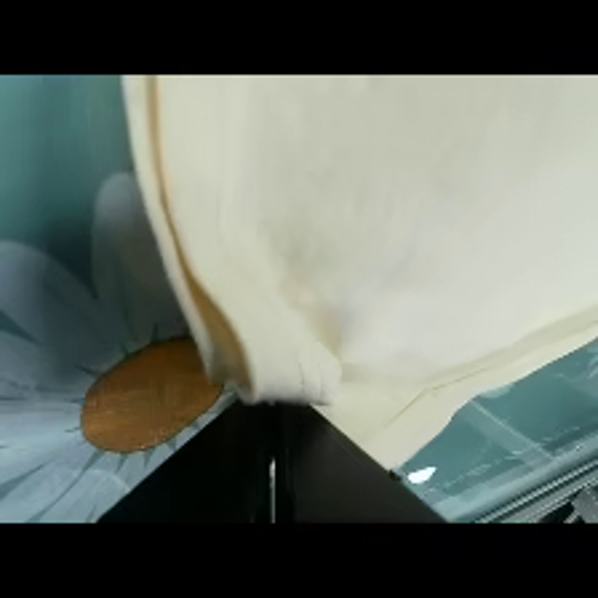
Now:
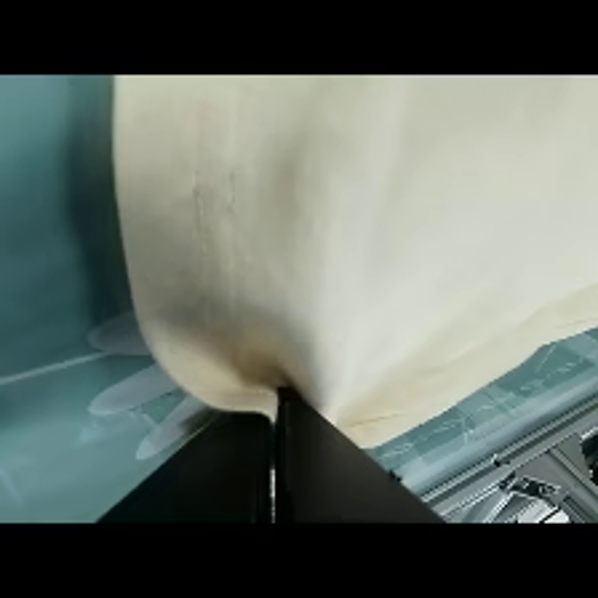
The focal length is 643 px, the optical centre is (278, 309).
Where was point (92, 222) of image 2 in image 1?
out of view
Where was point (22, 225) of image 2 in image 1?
out of view
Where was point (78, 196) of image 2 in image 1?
out of view
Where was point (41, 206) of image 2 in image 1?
out of view
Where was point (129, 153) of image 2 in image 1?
out of view
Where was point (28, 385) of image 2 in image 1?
out of view
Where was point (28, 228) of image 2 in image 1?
out of view
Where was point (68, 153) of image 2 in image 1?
out of view
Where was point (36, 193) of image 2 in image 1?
out of view
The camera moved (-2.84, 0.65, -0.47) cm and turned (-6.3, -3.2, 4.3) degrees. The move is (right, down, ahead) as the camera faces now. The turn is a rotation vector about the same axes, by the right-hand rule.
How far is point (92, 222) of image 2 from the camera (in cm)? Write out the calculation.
In image 1: out of view, so can't triangulate
Estimated depth ≈ 10.2 cm
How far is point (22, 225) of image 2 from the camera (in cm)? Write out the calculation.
In image 1: out of view, so can't triangulate
Estimated depth ≈ 9.6 cm
